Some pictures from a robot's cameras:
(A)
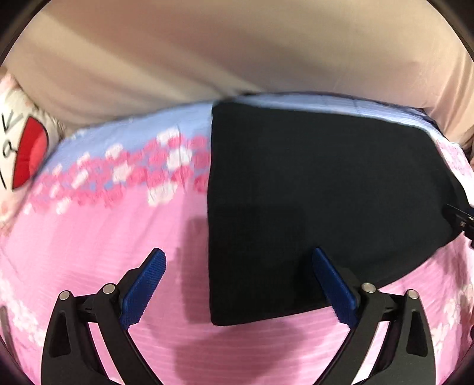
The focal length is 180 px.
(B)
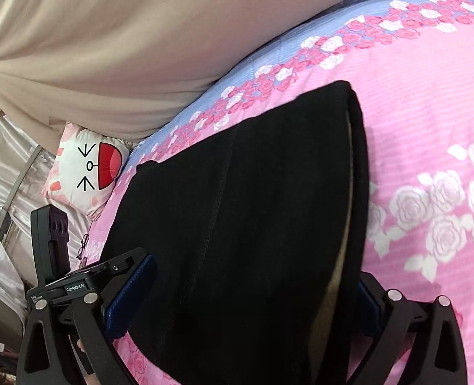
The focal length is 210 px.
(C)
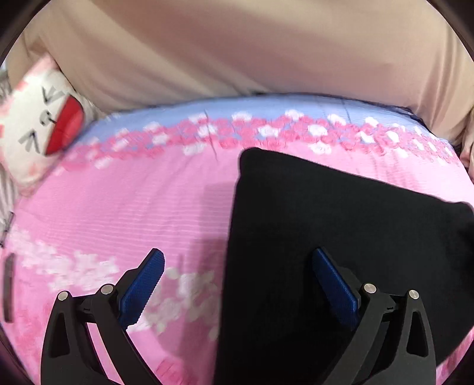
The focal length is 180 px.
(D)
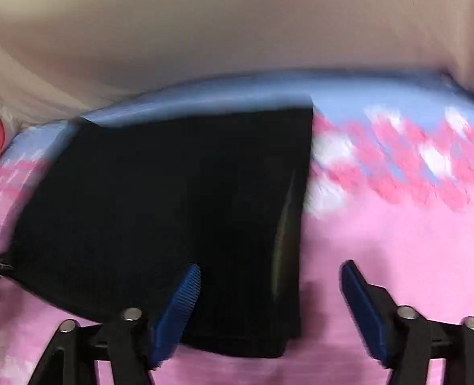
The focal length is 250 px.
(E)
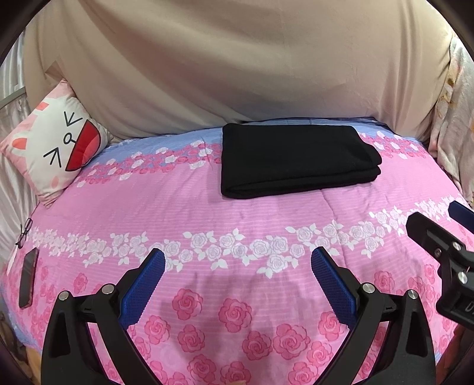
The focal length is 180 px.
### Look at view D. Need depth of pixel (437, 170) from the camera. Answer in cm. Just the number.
13.5

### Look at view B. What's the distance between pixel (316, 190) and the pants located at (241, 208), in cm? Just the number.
5.1

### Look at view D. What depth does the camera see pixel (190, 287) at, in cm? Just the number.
10.0

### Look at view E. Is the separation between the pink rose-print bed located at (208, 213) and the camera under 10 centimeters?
nope

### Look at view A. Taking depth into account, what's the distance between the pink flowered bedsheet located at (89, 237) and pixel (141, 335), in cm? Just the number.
11.9

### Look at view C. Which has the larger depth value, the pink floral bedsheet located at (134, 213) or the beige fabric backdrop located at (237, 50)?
beige fabric backdrop

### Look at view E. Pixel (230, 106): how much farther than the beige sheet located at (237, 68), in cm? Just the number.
11.2

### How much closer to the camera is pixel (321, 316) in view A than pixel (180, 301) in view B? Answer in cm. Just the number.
3.5

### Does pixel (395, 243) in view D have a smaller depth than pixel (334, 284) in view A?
nope

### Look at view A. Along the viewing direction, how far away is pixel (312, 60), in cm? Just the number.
17.2

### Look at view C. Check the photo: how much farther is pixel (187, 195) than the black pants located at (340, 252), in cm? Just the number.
6.5

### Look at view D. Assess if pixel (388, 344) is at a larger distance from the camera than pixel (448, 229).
nope

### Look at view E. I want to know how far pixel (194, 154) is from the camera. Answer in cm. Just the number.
40.5

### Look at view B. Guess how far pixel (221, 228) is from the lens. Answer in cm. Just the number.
14.1

